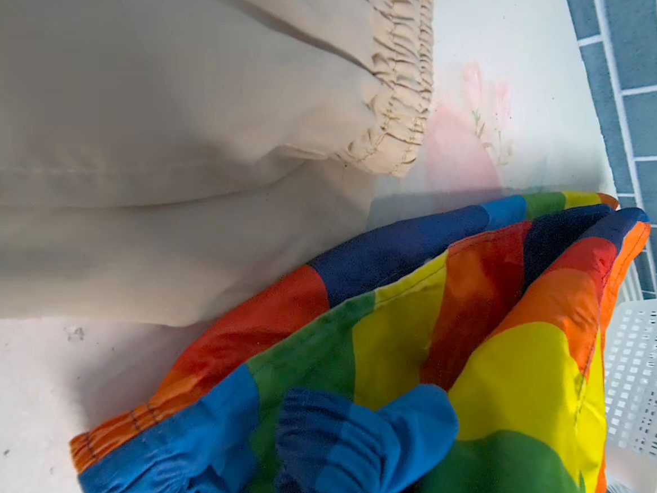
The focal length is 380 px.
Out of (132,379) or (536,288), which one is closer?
(132,379)

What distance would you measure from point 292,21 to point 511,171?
24.1 centimetres

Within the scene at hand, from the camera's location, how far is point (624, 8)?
1.086ft

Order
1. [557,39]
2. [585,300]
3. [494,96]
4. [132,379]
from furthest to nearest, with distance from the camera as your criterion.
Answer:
[557,39]
[494,96]
[585,300]
[132,379]

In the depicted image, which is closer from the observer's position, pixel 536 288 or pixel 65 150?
pixel 65 150

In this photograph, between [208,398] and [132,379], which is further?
[132,379]

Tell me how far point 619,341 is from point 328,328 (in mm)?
502

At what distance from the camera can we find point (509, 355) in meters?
0.15

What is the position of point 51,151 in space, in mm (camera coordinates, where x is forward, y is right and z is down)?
(105, -72, -22)

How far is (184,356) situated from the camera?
13.4cm

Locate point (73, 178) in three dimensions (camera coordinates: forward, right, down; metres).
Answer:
(0.110, -0.070, -0.017)

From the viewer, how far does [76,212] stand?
120mm

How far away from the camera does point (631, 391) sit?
0.42m

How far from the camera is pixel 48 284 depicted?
0.12 meters

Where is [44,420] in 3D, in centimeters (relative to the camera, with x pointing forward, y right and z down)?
(13.2, -10.1, 5.9)

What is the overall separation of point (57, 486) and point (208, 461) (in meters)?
0.07

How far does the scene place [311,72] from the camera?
0.14 m

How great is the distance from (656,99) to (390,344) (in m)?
0.39

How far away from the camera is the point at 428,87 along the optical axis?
0.587ft

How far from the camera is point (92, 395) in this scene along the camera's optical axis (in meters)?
0.14

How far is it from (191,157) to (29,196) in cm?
4.3

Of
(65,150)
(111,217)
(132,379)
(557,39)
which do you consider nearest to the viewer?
(65,150)
